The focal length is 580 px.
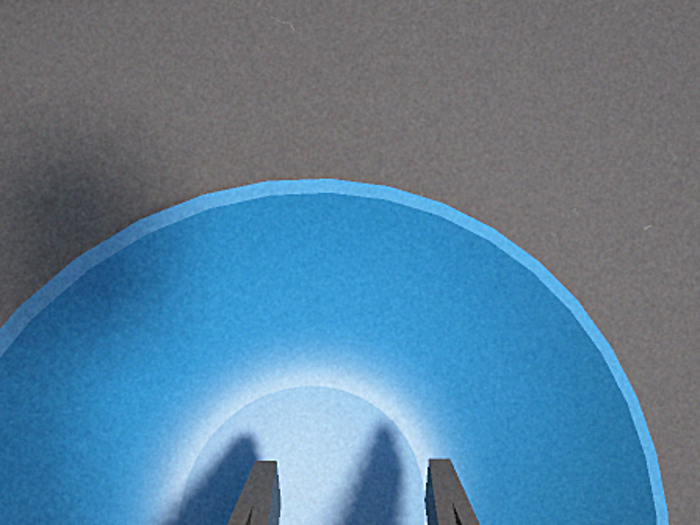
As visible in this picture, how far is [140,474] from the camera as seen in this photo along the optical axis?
0.446 feet

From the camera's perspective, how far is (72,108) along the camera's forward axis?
0.510 ft

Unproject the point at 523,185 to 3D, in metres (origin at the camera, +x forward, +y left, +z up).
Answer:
(0.183, -0.055, 0.024)

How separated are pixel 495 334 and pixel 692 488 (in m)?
0.09

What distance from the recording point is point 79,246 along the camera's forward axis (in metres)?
0.15

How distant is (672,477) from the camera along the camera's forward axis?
175mm

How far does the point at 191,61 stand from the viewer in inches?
6.51

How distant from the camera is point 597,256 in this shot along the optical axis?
0.603 ft

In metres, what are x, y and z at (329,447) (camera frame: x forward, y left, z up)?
(0.149, 0.005, -0.048)

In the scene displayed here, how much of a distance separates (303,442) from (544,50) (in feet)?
0.48

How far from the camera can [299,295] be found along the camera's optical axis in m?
0.14

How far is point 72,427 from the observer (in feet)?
0.40
